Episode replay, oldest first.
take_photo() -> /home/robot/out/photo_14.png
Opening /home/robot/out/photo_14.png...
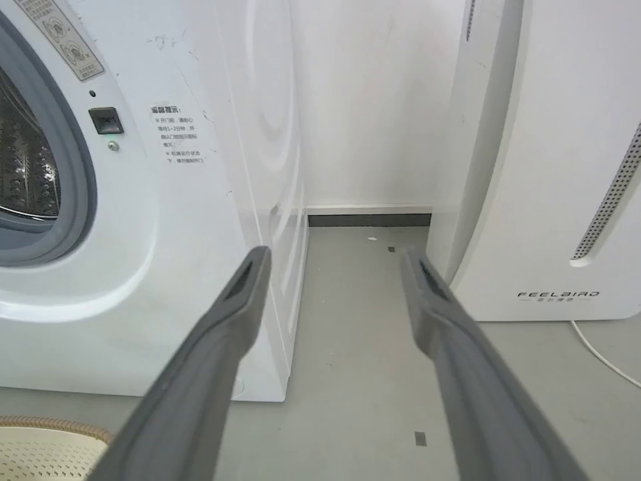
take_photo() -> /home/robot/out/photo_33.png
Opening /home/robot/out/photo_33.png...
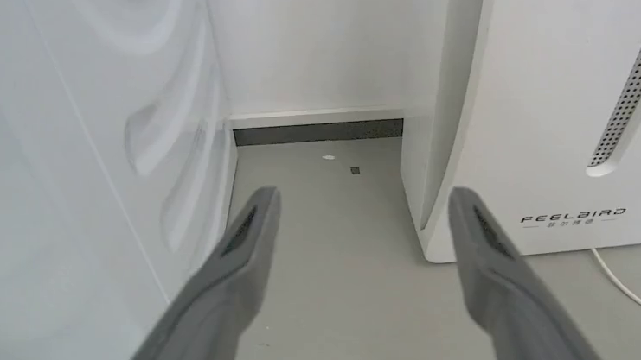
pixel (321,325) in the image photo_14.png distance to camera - 68.9 centimetres.
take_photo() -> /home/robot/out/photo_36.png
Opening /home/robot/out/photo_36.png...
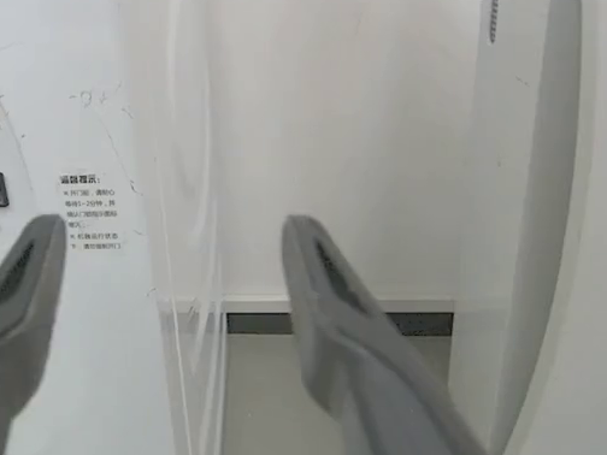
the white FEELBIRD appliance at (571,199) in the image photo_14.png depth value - 44.1 centimetres.
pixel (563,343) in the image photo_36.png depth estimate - 56.9 centimetres.
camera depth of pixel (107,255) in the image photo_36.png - 33.0 centimetres.
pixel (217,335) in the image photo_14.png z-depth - 7.7 centimetres.
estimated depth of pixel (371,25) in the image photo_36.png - 79.5 centimetres.
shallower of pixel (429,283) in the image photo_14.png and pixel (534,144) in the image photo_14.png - Pixel (429,283) in the image photo_14.png.
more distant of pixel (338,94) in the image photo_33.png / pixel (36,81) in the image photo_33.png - Pixel (338,94) in the image photo_33.png.
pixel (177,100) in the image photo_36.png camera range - 45.8 centimetres.
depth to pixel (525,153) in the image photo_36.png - 54.8 centimetres.
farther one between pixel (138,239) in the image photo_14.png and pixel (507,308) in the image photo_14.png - Pixel (507,308) in the image photo_14.png.
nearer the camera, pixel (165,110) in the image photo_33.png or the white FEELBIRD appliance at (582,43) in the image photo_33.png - The white FEELBIRD appliance at (582,43) in the image photo_33.png.
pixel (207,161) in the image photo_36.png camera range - 73.0 centimetres.
